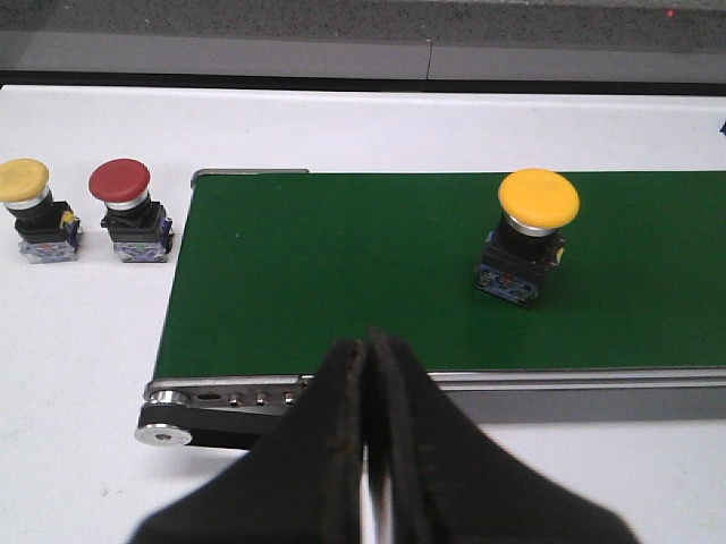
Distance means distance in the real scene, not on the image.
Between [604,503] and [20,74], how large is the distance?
609mm

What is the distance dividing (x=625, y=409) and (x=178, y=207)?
14.06 inches

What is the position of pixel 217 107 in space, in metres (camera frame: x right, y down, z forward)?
(-0.140, -0.133, 0.531)

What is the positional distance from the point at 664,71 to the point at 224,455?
1.736ft

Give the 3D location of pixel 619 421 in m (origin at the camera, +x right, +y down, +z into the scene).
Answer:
(0.160, 0.109, 0.351)

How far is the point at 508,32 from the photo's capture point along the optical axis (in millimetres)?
506

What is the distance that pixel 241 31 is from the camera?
0.51m

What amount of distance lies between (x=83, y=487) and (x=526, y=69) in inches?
19.65

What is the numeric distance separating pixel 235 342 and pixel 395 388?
0.732ft

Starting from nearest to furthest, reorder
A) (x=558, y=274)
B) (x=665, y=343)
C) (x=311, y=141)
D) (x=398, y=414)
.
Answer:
1. (x=398, y=414)
2. (x=665, y=343)
3. (x=558, y=274)
4. (x=311, y=141)

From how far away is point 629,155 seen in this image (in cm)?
50.5

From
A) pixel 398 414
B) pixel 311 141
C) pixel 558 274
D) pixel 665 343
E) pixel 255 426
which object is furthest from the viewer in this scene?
pixel 311 141

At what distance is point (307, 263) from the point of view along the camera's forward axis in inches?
13.21

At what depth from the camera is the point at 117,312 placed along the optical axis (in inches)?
15.33

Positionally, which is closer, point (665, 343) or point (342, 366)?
point (342, 366)

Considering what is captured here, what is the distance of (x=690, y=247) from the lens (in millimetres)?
350

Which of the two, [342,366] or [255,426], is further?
[255,426]

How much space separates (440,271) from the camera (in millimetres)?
334

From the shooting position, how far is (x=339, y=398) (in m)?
0.09

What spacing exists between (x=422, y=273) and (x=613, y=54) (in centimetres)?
34.6

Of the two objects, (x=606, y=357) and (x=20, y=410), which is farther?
(x=20, y=410)

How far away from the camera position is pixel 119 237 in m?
0.39

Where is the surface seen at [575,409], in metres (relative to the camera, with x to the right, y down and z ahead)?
(0.134, 0.103, 0.355)
